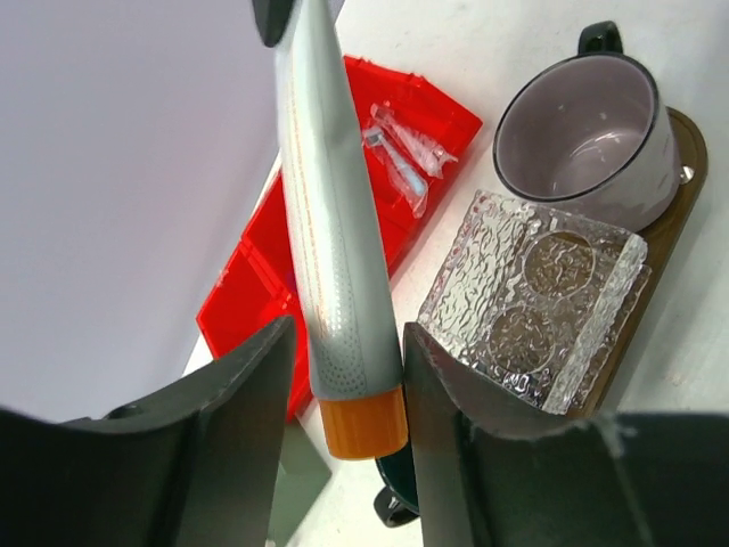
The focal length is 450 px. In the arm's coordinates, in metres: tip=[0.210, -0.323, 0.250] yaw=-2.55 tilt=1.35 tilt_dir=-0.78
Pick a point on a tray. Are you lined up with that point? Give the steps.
Tray: pixel (687, 143)
Going straight down, the gripper lands at: (347, 330)
Gap right in the picture ≈ 0.101 m
Gap up in the picture ≈ 0.147 m
Picture right, in the arm's axes = (cos(yaw), sin(yaw)) = (cos(-2.55), sin(-2.55)) = (-0.830, -0.558)
Picture up, in the arm's axes = (-sin(yaw), cos(yaw)) = (0.558, -0.830)
Move = gap right · picture right + gap up · picture up = 0.101 · (-0.830, -0.558) + 0.147 · (0.558, -0.830) = (-0.002, -0.178) m
Goal = tip + move = (0.210, -0.323) + (-0.002, -0.178) = (0.208, -0.501) m
Length of the move = √((-0.002)² + (-0.178)²) = 0.178 m
Lined up (within 0.02 m)? 0.178 ≥ 0.02, so no
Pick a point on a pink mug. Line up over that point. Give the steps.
Pink mug: pixel (582, 131)
Going straight down, the gripper lands at: (347, 330)
Gap right in the picture ≈ 0.049 m
Gap up in the picture ≈ 0.168 m
Picture right, in the arm's axes = (cos(yaw), sin(yaw)) = (cos(-2.55), sin(-2.55)) = (-0.830, -0.558)
Picture up, in the arm's axes = (-sin(yaw), cos(yaw)) = (0.558, -0.830)
Move = gap right · picture right + gap up · picture up = 0.049 · (-0.830, -0.558) + 0.168 · (0.558, -0.830) = (0.053, -0.167) m
Goal = tip + move = (0.210, -0.323) + (0.053, -0.167) = (0.263, -0.490) m
Length of the move = √(0.053² + (-0.167)²) = 0.175 m
Lined up already (within 0.02 m)? 0.175 ≥ 0.02, so no
